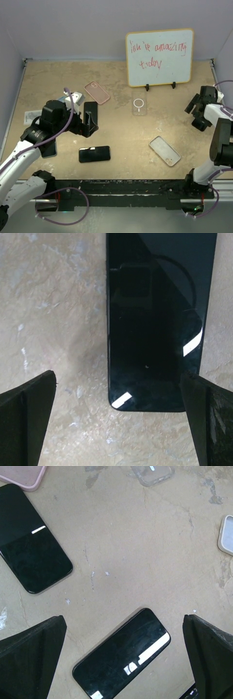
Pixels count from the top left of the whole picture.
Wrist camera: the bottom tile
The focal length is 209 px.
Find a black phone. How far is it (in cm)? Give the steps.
Position in the image: (122, 655)
Edges: (106, 638), (138, 674)
Size in the image = √((138 - 106)² + (674 - 638)²) = 48 px
True size ≈ 7.3 cm
Distance = focal length · true size / size in the image = 209 · 7.3 / 48 = 31.8 cm
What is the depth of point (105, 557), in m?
0.324
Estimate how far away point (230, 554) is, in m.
0.405
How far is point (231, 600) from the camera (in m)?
0.393
